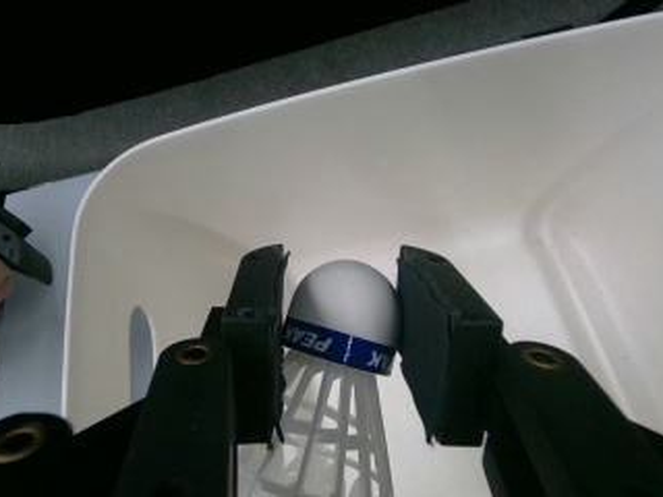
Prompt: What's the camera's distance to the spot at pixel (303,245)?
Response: 27.1 centimetres

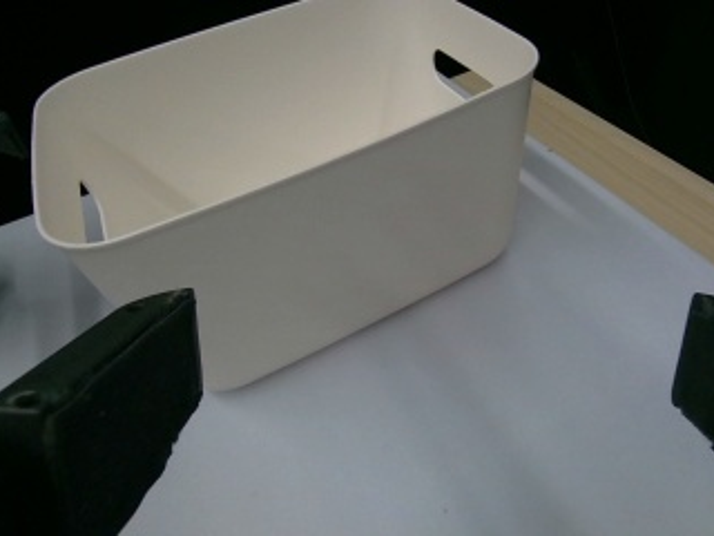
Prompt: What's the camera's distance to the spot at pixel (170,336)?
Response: 7.9 centimetres

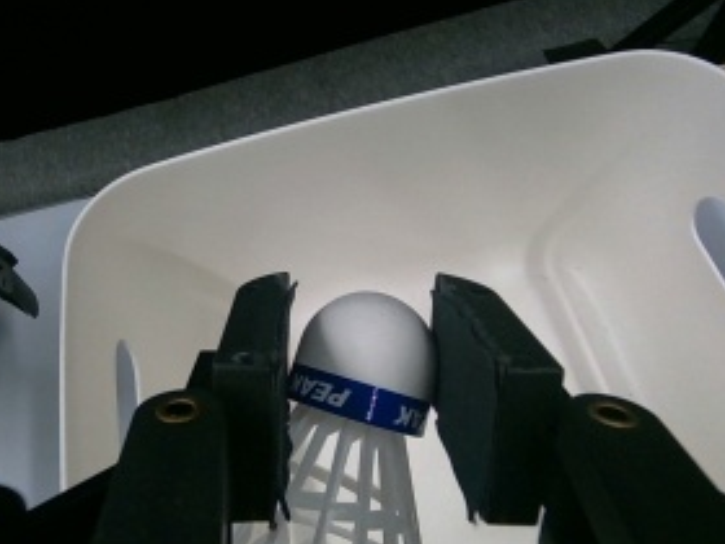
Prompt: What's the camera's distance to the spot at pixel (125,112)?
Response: 120.7 centimetres

